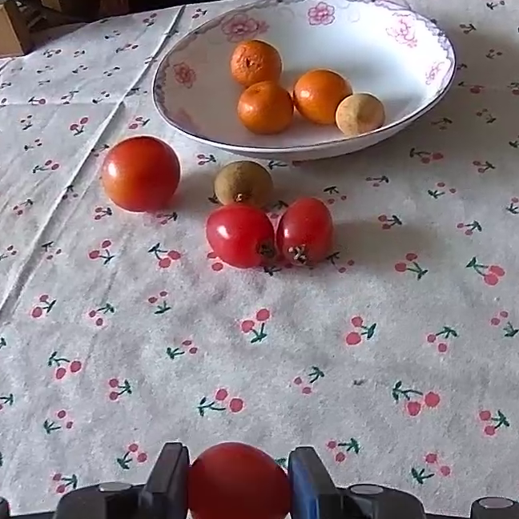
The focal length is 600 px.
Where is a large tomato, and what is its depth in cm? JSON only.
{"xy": [141, 172], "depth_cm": 30.2}
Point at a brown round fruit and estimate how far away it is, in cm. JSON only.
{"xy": [243, 183], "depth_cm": 29.6}
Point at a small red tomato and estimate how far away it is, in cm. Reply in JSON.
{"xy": [236, 492], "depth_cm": 13.2}
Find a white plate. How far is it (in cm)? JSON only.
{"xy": [422, 42], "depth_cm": 34.0}
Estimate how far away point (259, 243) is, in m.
0.273
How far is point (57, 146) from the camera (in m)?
0.386
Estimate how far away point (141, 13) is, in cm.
48.4
